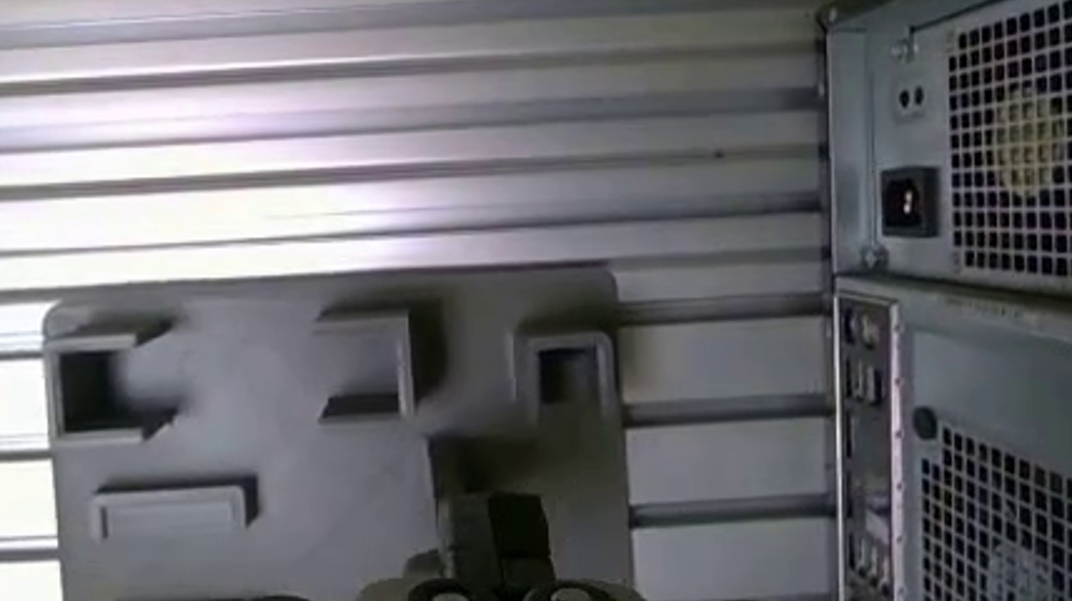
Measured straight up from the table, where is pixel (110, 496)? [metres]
~0.017 metres
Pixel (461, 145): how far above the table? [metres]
~0.000 metres
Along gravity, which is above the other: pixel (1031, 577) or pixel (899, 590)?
pixel (1031, 577)
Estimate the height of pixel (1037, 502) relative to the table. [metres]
~0.125 metres
